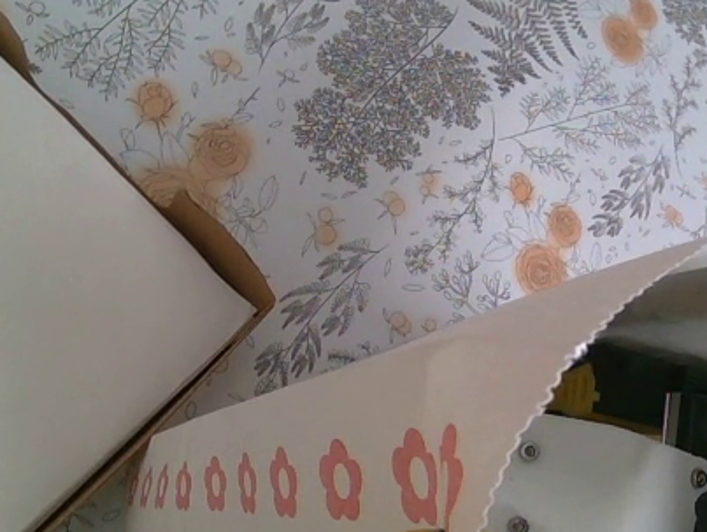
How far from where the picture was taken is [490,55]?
1.497 feet

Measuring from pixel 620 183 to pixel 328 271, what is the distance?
23.5 centimetres

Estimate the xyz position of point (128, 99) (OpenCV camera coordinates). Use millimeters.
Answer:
(-108, -81, 355)

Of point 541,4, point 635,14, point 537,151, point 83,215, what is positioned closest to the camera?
point 83,215

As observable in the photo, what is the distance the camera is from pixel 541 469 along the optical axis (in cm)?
18.3

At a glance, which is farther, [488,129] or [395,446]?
[488,129]

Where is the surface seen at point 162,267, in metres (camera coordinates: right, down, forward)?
(-0.078, 0.001, 0.294)

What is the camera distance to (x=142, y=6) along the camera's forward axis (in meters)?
0.373

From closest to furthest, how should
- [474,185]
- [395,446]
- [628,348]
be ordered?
[395,446] < [628,348] < [474,185]

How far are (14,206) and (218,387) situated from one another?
11.5 centimetres

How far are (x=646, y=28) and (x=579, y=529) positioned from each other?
1.529 ft

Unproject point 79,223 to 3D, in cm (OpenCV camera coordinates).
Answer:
(-10.8, -1.6, 28.8)

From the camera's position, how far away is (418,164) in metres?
0.410

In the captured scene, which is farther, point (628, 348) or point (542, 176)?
point (542, 176)

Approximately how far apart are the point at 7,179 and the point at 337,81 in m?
0.189

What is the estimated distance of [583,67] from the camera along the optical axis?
1.603 feet

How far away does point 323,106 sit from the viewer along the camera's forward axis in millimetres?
396

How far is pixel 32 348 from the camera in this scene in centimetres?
26.8

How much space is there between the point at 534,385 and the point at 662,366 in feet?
0.572

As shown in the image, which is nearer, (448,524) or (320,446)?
(448,524)

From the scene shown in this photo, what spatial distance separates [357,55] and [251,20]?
0.204 ft

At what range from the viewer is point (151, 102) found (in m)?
0.360

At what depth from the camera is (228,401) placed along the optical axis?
0.331 m
